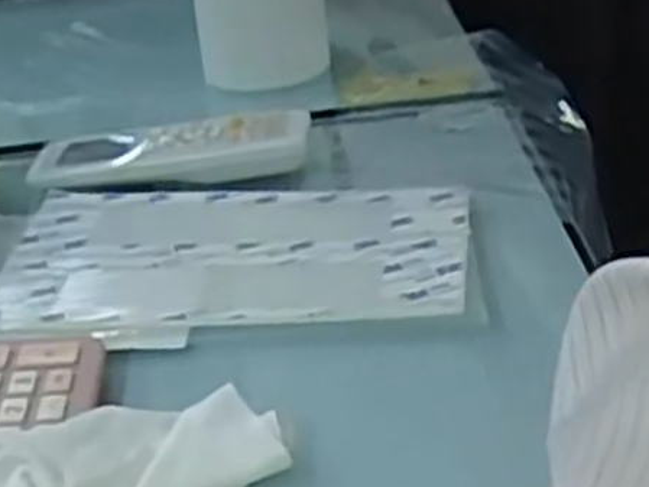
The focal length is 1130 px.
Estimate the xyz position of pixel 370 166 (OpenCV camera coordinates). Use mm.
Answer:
(25, -42, 629)

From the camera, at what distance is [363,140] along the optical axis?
0.669 metres

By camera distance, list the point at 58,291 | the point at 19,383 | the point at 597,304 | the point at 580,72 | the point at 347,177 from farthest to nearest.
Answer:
the point at 580,72
the point at 347,177
the point at 58,291
the point at 19,383
the point at 597,304

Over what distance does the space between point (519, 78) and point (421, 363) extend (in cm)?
31.7

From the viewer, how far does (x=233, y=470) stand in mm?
398

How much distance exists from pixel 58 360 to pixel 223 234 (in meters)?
0.133

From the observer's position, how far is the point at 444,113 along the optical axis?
0.682m

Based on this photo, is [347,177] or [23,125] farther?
[23,125]

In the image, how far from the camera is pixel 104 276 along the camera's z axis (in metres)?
0.544

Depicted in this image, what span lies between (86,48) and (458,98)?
549 mm

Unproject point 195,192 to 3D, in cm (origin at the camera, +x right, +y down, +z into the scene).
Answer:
(-7.0, -2.8, 61.0)

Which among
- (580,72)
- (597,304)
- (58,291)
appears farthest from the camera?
(580,72)

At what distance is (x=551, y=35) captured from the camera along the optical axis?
3.635 ft

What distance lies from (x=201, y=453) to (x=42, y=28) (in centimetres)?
77.5

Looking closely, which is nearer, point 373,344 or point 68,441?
point 68,441

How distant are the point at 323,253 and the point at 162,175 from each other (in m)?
0.133

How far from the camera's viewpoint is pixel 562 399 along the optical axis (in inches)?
14.63

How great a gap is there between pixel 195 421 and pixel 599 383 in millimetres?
143

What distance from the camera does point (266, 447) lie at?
0.407m

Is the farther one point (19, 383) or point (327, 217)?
point (327, 217)

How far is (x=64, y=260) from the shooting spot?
0.565 m

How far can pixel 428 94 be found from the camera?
28.07 inches

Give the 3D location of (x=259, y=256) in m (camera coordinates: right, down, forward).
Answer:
(-0.032, 0.006, 0.546)
